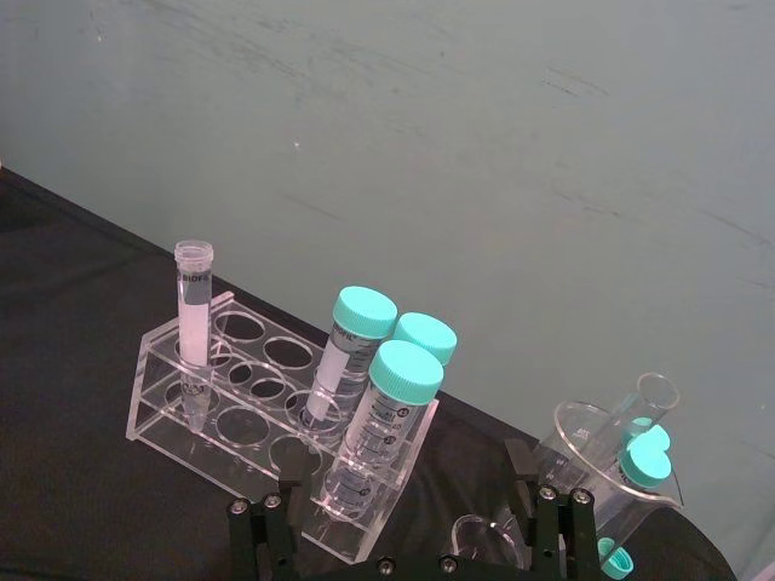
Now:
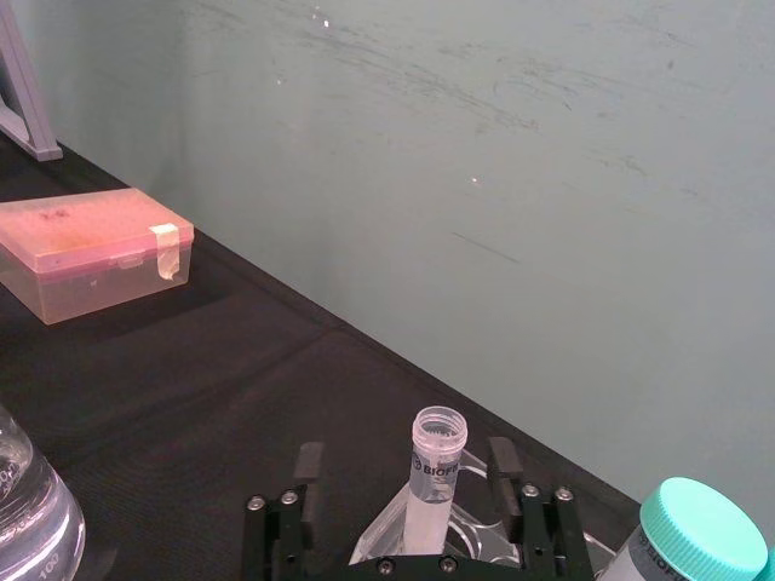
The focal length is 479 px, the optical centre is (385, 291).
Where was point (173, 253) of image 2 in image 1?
out of view
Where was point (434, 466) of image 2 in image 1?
[189, 274]
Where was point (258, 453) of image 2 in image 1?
[72, 338]
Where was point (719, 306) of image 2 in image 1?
[487, 248]
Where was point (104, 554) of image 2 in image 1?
out of view
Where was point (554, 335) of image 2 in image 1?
[369, 281]
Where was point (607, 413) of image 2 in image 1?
hidden
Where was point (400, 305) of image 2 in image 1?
[234, 263]
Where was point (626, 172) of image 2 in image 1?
[416, 139]
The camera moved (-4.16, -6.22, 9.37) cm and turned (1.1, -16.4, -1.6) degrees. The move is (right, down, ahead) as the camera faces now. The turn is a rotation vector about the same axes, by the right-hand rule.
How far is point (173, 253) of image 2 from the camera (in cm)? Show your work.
In image 1: out of view, so can't triangulate
Depth by eye ≈ 37.3 cm
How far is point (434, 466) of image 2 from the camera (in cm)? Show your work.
In image 1: (189, 274)
Lens distortion: small
Corrected for the turn = (189, 274) rotated by (-1.1, 16.4, 1.6) degrees = (336, 281)
Parallax in y = 281 − 466 = -185 px
Pixels from centre = 281 − 291 = -10 px
Depth = (focal length × move down − pixels from centre × move ahead) ÷ parallax = (479 × (-6.22) − (-10) × 9.37) ÷ (-185) = (-2979.38 − (-93.7)) ÷ (-185) = -2885.68 ÷ (-185) = 15.6 cm
